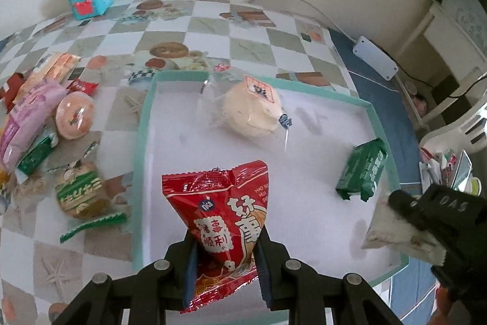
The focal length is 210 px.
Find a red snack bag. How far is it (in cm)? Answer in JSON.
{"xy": [222, 205], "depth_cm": 9.8}
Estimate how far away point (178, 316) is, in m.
0.138
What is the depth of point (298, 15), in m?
0.324
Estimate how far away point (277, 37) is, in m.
0.285
